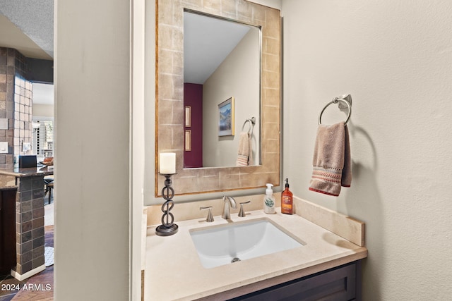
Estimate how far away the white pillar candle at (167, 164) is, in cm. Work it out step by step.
Endpoints: (167, 152), (167, 174)
Actual size ≈ 11.1 cm
Apparent size = 174 − 152 = 22 px
Focal length ≈ 200 px
Distance from the camera = focal length × actual size / apparent size = 200 × 11.1 / 22 = 100.9 cm
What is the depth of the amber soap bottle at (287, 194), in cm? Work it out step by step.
Endpoints: (286, 178), (287, 214)
Actual size ≈ 22.6 cm
Apparent size = √((287 − 286)² + (214 − 178)²) = 36 px
Distance from the camera = focal length × actual size / apparent size = 200 × 22.6 / 36 = 125.6 cm
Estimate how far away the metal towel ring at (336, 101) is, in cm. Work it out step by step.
Endpoints: (320, 112), (351, 112)
Actual size ≈ 14.6 cm
Apparent size = 351 − 320 = 31 px
Distance from the camera = focal length × actual size / apparent size = 200 × 14.6 / 31 = 94.2 cm
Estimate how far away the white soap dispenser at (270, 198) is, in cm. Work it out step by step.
Endpoints: (268, 183), (269, 214)
Actual size ≈ 19.3 cm
Apparent size = √((269 − 268)² + (214 − 183)²) = 31 px
Distance from the camera = focal length × actual size / apparent size = 200 × 19.3 / 31 = 124.5 cm
